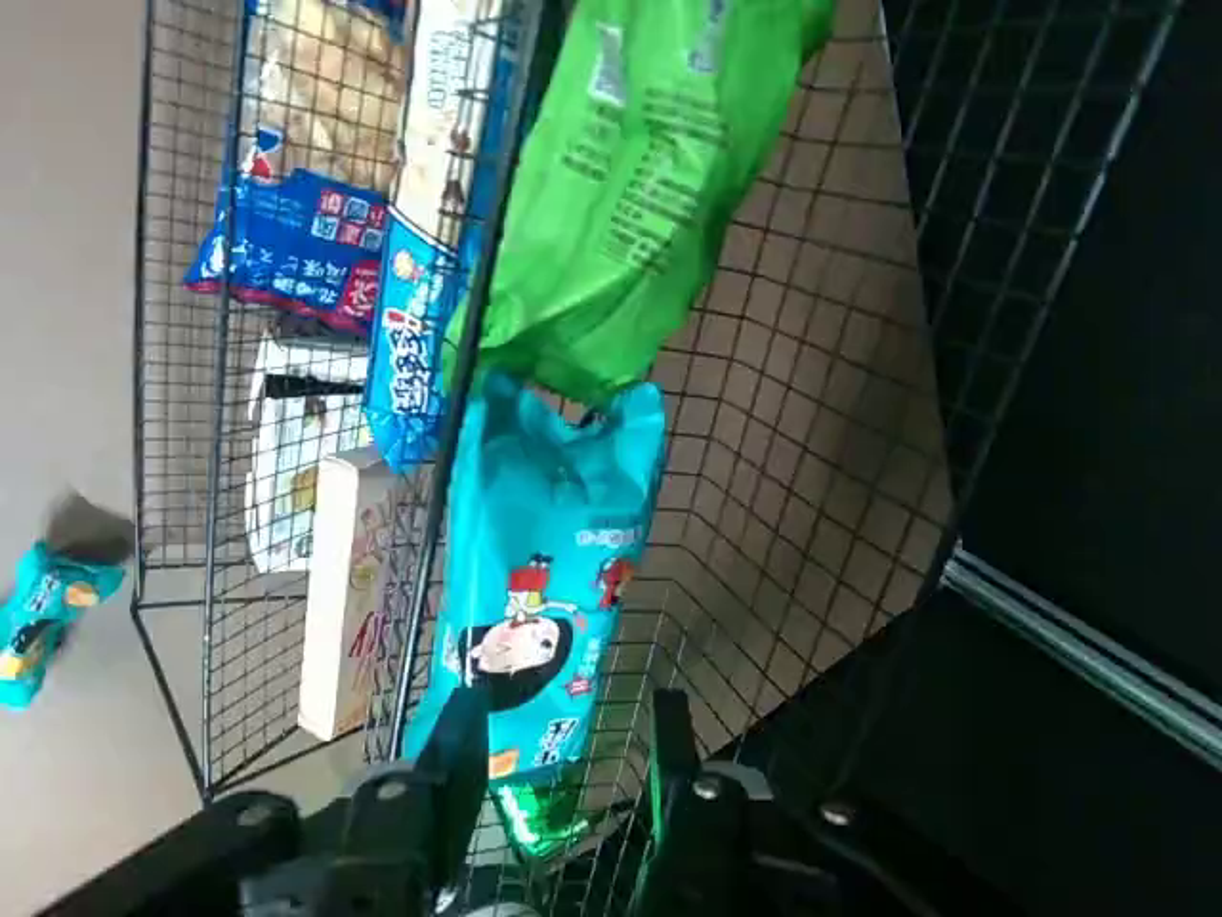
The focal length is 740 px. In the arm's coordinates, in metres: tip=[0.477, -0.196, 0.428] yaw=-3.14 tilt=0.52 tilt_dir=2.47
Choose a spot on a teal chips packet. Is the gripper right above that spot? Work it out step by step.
Teal chips packet: at (527, 572)
Going straight down, the gripper lands at: (521, 628)
Offset right in the image ~ 0.002 m
Offset up in the image ~ 0.015 m
Image right, in the arm's axes = (cos(yaw), sin(yaw)) = (cos(-3.14), sin(-3.14)) = (-1.000, -0.002)
Image up, in the arm's axes = (-sin(yaw), cos(yaw)) = (0.002, -1.000)
Move = offset right * image right + offset up * image up = 0.002 * (-1.000, -0.002) + 0.015 * (0.002, -1.000) = (-0.002, -0.015) m
Target = tip + move = (0.477, -0.196) + (-0.002, -0.015) = (0.475, -0.211) m
Length of the move = sqrt((-0.002)**2 + (-0.015)**2) = 0.015 m
Lined up (within 0.02 m)? 0.015 < 0.02, so yes
